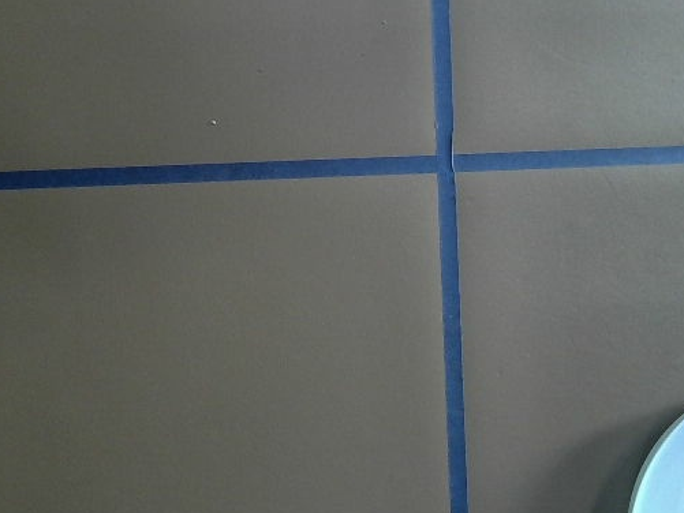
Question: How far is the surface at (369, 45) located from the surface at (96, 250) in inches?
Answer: ~7.6 inches.

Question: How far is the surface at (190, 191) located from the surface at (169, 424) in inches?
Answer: ~5.2 inches.

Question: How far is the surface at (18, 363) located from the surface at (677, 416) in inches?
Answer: ~15.0 inches.

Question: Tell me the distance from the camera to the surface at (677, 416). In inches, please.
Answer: ~14.4 inches.

